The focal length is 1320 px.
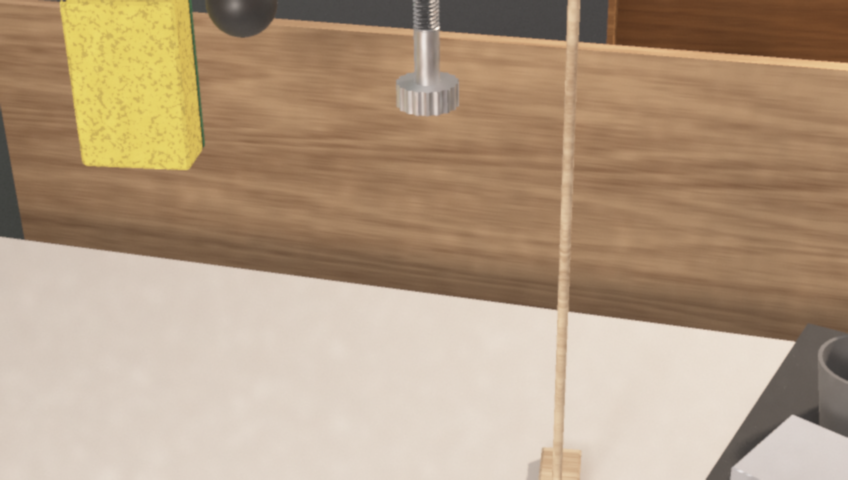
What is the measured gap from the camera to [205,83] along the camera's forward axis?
4.789 feet

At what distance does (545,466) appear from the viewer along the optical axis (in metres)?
0.977

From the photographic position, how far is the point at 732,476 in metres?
0.875

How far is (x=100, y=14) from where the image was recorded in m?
0.800

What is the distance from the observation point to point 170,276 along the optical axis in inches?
49.99

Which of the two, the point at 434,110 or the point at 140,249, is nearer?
the point at 434,110

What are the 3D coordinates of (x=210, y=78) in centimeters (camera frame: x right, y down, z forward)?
(-23.6, -17.9, 145.5)

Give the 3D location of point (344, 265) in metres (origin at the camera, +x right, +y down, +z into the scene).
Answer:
(-0.092, 0.029, 1.517)

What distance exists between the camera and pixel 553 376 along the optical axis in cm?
110.4

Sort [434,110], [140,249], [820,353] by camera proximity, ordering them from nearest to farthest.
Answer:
[434,110]
[820,353]
[140,249]

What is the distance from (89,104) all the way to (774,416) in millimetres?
581

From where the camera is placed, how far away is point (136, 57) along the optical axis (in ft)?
2.658

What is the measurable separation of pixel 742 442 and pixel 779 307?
0.398m

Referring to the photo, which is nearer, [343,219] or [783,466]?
[783,466]

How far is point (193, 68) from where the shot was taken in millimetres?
839

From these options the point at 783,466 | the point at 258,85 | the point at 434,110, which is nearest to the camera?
the point at 434,110

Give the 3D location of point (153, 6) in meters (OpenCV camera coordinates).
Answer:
(-0.163, -0.141, 0.793)

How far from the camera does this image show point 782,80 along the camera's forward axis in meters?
1.273

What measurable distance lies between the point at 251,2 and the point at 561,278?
258 millimetres

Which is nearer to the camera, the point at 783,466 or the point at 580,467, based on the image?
the point at 783,466

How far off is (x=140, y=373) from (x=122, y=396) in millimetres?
35

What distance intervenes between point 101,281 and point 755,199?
25.80 inches

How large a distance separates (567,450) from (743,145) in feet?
1.507
